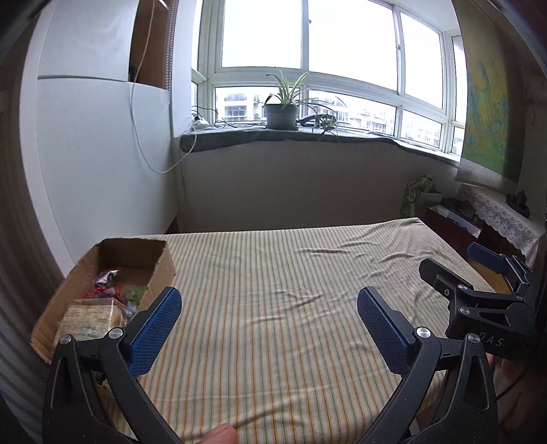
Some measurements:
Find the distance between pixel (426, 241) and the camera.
41.4 centimetres
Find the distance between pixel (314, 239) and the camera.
43.4 centimetres
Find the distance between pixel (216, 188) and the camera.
81.1 centimetres
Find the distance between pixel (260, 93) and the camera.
128.4 centimetres
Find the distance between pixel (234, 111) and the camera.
133.5 centimetres
